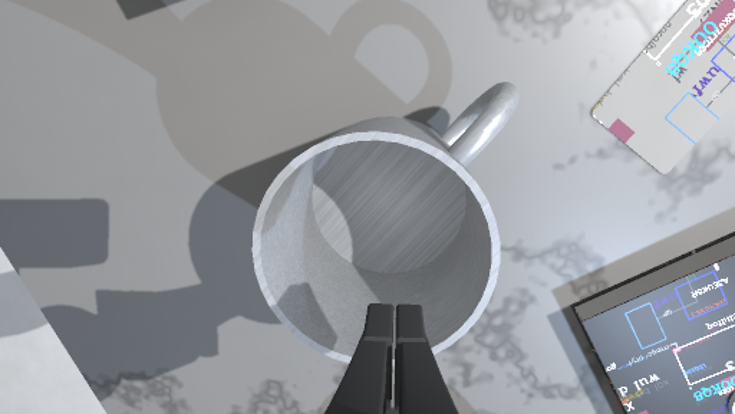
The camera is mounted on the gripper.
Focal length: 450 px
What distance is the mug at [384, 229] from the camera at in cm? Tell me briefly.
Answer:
The depth of the mug at [384, 229] is 25 centimeters.
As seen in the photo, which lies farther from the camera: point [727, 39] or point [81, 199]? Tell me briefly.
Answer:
Between point [727, 39] and point [81, 199], the object deeper in the scene is point [81, 199].
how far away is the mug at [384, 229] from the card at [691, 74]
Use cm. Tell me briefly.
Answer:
The straight-line distance between the card at [691, 74] and the mug at [384, 229] is 18 centimeters.
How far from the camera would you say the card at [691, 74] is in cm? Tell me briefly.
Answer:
Relative to the camera, the card at [691, 74] sits at a depth of 22 centimeters.
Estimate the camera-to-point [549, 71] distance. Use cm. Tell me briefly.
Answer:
Seen from the camera, point [549, 71] lies at a depth of 22 centimeters.
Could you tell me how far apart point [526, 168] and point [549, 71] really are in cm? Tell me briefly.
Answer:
The distance of point [526, 168] from point [549, 71] is about 5 centimeters.
